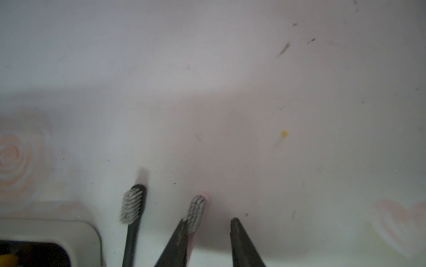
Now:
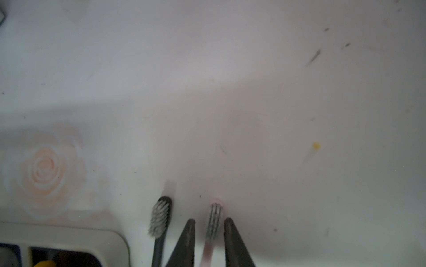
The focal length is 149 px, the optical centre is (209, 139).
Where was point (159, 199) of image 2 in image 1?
[132, 187]
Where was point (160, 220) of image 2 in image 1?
[131, 207]
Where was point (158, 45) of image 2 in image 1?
[133, 30]
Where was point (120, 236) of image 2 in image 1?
[91, 227]
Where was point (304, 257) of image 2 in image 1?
[272, 239]
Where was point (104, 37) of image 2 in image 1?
[77, 20]
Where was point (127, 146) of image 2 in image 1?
[100, 133]
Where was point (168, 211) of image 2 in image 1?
[141, 199]
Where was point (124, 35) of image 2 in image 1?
[98, 19]
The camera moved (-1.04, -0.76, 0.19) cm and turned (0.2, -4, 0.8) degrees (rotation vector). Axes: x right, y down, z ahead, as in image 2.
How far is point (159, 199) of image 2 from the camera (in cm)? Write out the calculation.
In image 1: (132, 187)
Lens distortion: small
With the camera's turn undone = (132, 187) rotated by (-0.2, 4, -0.8) degrees = (145, 187)
Shift in x = 145 - 159 = -14 px
Pixels from centre = 145 - 209 = -64 px
Depth = (focal length * move right - pixels from centre * move ahead) / shift = (149 * (-1.04) - (-64) * 0.19) / (-14) = (-154.96 - (-12.16)) / (-14) = -142.8 / (-14) = 10.2 cm
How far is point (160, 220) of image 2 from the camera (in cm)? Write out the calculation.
In image 1: (131, 207)
Lens distortion: small, but non-square pixels can throw off triangulation
Depth ≈ 10.7 cm
